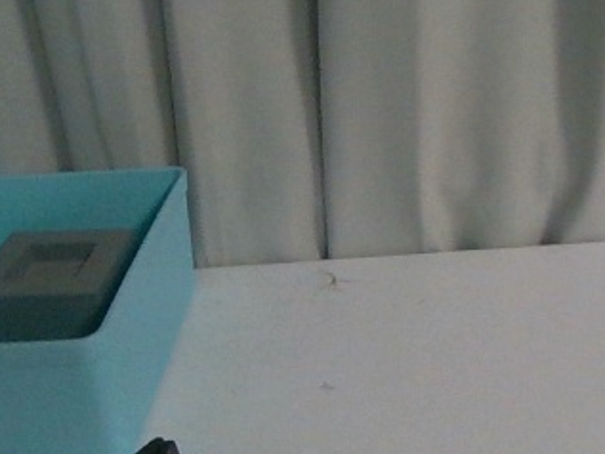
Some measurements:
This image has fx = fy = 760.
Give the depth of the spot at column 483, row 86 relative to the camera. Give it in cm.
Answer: 59.9
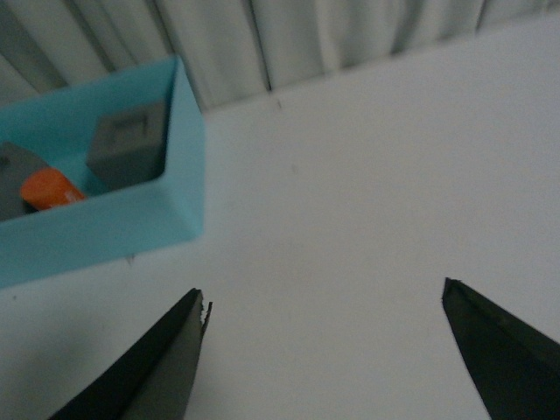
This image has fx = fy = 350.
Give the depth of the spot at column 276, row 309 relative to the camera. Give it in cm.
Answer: 32.6
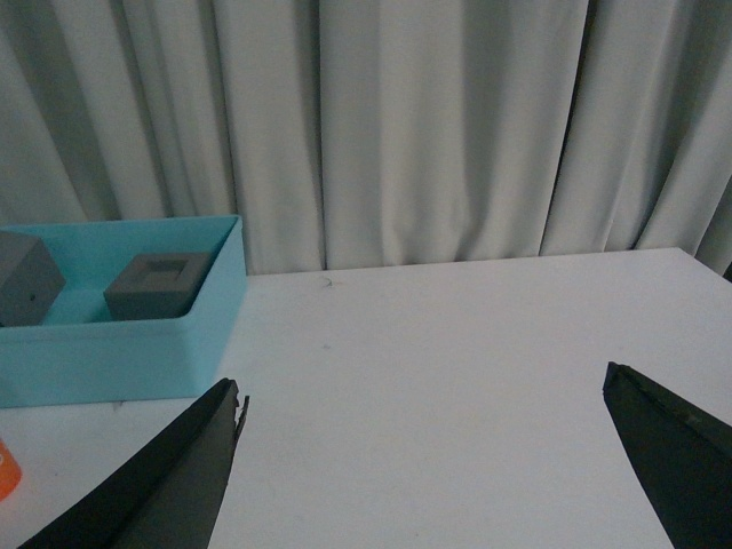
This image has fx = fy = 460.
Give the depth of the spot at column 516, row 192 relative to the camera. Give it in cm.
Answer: 63.3
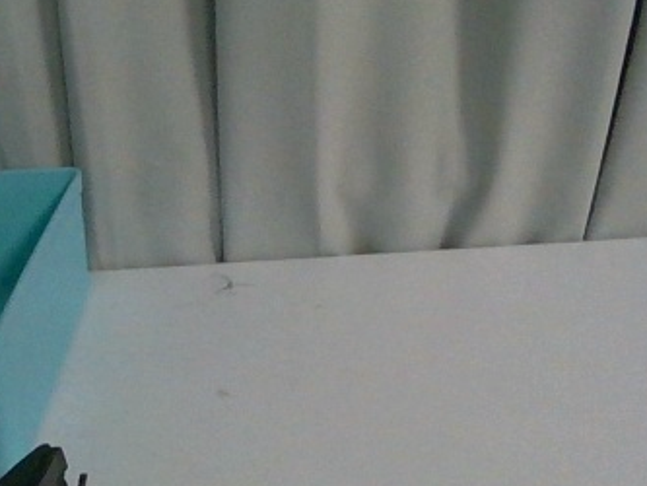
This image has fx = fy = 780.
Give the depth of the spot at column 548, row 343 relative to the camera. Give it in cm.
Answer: 57.3
